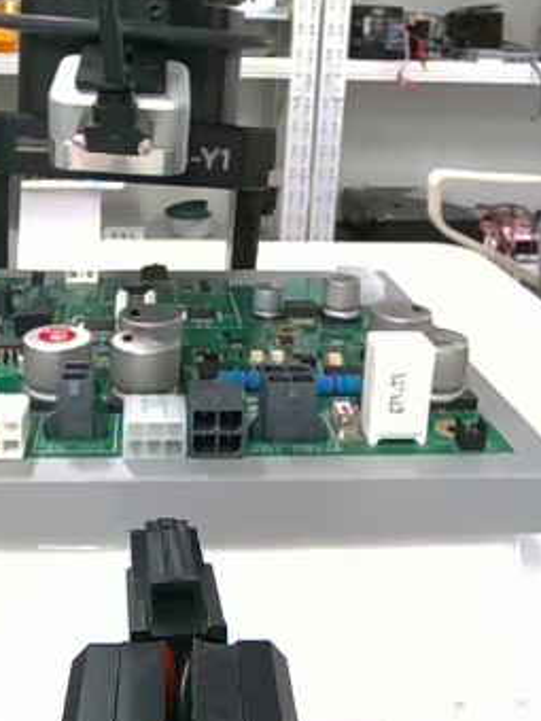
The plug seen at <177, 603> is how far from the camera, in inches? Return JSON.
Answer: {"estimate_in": 4}
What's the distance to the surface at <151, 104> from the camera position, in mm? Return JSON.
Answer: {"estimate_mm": 218}
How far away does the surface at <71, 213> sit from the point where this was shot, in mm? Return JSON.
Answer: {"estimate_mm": 2289}
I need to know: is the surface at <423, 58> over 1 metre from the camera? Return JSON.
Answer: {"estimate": true}
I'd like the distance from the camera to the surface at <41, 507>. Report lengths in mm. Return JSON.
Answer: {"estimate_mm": 184}
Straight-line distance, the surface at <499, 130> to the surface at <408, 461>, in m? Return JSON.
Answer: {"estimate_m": 2.92}
